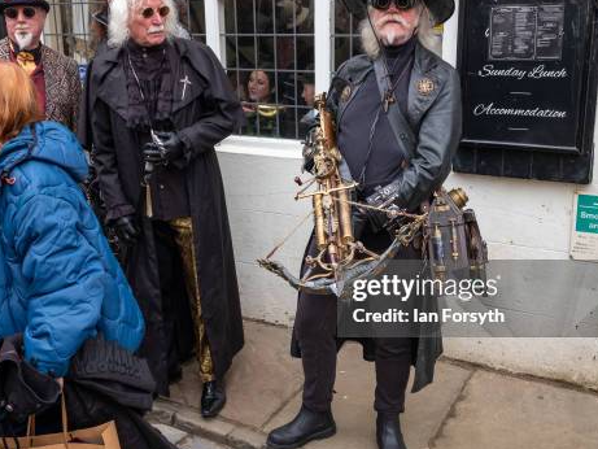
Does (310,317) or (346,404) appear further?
(346,404)

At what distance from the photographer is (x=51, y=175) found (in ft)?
6.74

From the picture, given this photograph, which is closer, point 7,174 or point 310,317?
point 7,174

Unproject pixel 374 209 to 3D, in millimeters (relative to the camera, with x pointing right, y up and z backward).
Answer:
(279, 56, -2654)

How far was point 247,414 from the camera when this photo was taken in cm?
355

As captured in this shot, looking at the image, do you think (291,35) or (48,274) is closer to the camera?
(48,274)

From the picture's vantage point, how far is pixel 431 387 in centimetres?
372

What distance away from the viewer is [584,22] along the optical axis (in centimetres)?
316

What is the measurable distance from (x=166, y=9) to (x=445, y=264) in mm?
1722

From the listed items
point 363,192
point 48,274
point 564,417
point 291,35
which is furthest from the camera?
point 291,35

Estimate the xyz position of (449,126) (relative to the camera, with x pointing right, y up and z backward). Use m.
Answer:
(0.57, 0.37, -2.73)

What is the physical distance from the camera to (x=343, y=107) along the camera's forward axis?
2991 millimetres

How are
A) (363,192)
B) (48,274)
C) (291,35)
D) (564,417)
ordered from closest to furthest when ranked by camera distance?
(48,274) < (363,192) < (564,417) < (291,35)

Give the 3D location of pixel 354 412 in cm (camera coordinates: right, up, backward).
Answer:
(27, -92, -351)

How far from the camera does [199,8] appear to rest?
4344 millimetres

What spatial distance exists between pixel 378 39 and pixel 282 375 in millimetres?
1903

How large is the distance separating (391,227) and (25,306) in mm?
1392

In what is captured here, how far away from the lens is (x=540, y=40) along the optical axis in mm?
3267

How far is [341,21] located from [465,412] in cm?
217

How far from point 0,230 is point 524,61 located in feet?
7.96

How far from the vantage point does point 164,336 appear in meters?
3.61

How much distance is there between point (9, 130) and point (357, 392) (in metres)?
2.27

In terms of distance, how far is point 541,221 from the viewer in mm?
3540
